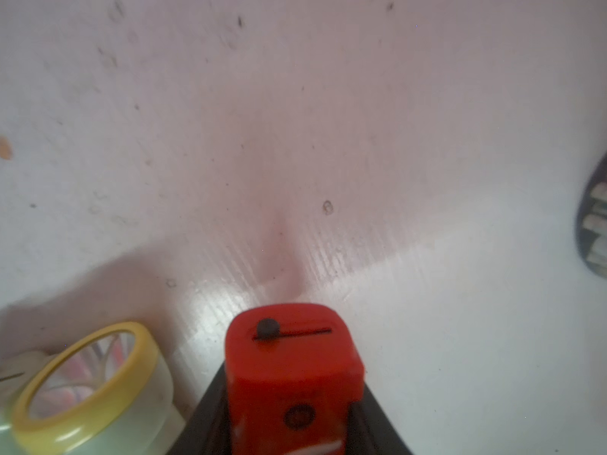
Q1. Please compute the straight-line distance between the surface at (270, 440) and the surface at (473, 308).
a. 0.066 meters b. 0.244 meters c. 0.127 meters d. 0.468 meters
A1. c. 0.127 meters

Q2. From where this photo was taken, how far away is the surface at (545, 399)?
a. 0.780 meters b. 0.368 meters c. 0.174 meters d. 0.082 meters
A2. c. 0.174 meters

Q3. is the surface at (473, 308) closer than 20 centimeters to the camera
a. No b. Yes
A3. b. Yes

